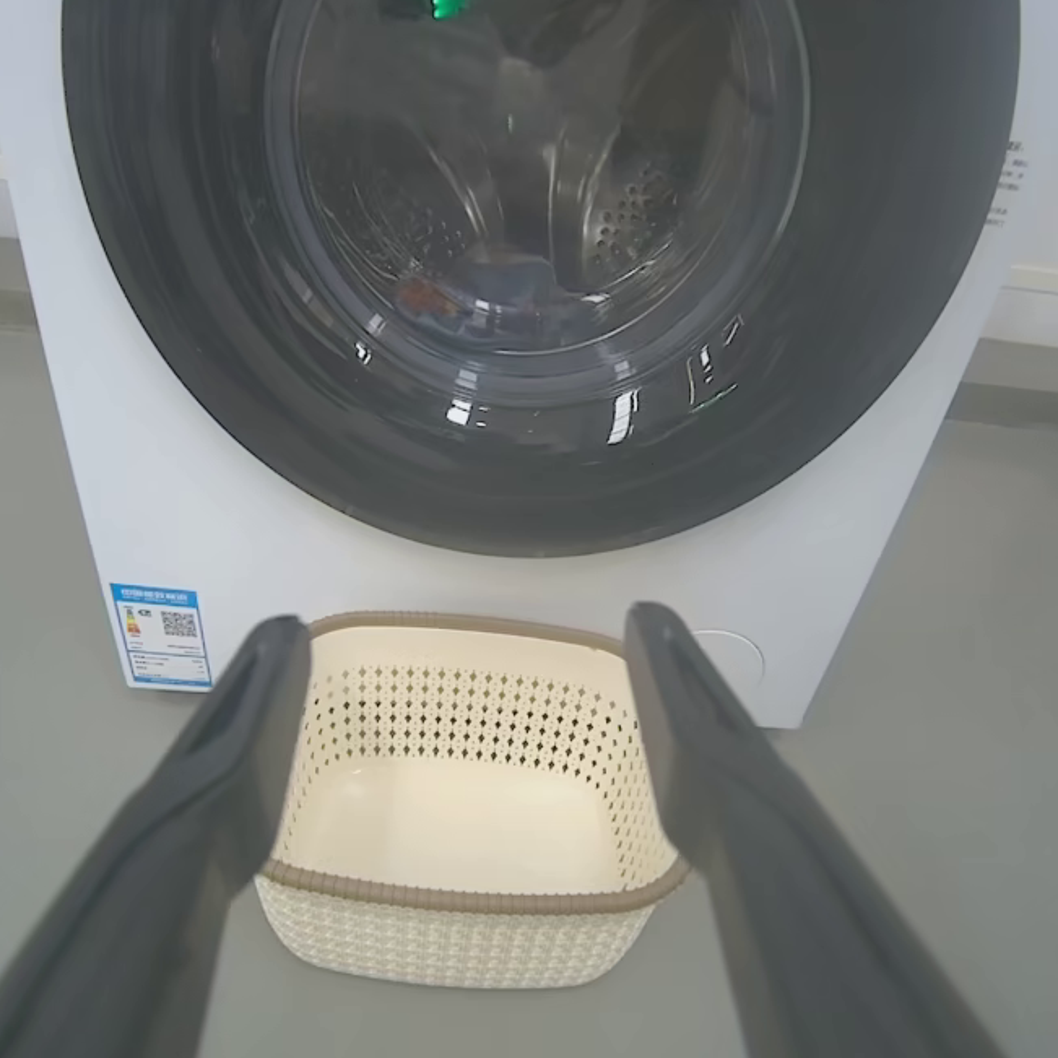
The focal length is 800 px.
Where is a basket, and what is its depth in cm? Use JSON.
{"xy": [472, 868], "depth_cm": 56.3}
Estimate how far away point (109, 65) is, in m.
0.374
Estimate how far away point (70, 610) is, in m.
0.739
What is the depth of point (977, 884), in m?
0.582
